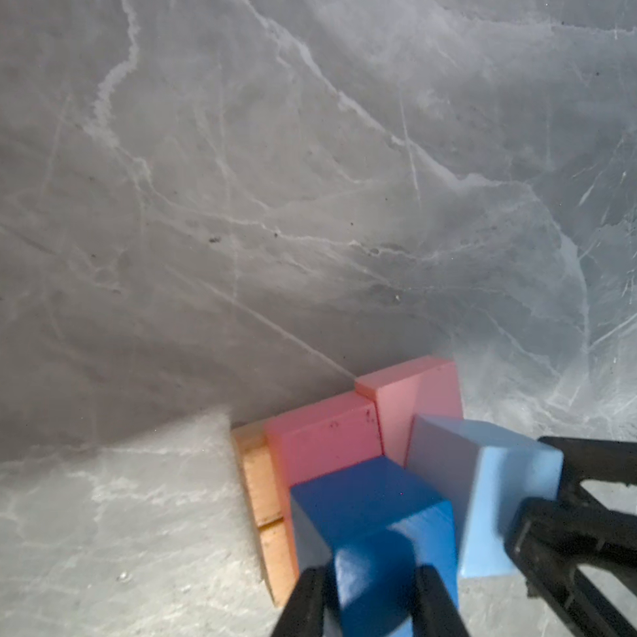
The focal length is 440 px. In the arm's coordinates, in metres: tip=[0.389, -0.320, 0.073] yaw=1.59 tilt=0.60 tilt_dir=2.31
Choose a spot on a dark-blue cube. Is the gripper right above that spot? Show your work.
Dark-blue cube: at (374, 524)
Spot straight below the gripper: (365, 596)
Error right in the picture ≈ 0.002 m
Error up in the picture ≈ 0.015 m
Picture right, in the arm's axes = (cos(yaw), sin(yaw)) = (cos(1.59), sin(1.59)) = (-0.019, 1.000)
Picture up, in the arm's axes = (-sin(yaw), cos(yaw)) = (-1.000, -0.019)
Move = error right × picture right + error up × picture up = 0.002 × (-0.019, 1.000) + 0.015 × (-1.000, -0.019) = (-0.015, 0.002) m
Target = tip + move = (0.389, -0.320) + (-0.015, 0.002) = (0.374, -0.318) m
Distance to move = √((-0.015)² + 0.002²) = 0.015 m
Lined up (within 0.02 m)? 0.015 < 0.02, so yes
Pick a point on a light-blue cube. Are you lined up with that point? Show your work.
Light-blue cube: at (483, 465)
Spot straight below the gripper: (365, 596)
Error right in the picture ≈ 0.030 m
Error up in the picture ≈ 0.022 m
Picture right, in the arm's axes = (cos(yaw), sin(yaw)) = (cos(1.59), sin(1.59)) = (-0.019, 1.000)
Picture up, in the arm's axes = (-sin(yaw), cos(yaw)) = (-1.000, -0.019)
Move = error right × picture right + error up × picture up = 0.030 × (-0.019, 1.000) + 0.022 × (-1.000, -0.019) = (-0.023, 0.030) m
Target = tip + move = (0.389, -0.320) + (-0.023, 0.030) = (0.366, -0.290) m
Distance to move = √((-0.023)² + 0.030²) = 0.038 m
Lined up (within 0.02 m)? 0.038 ≥ 0.02, so no
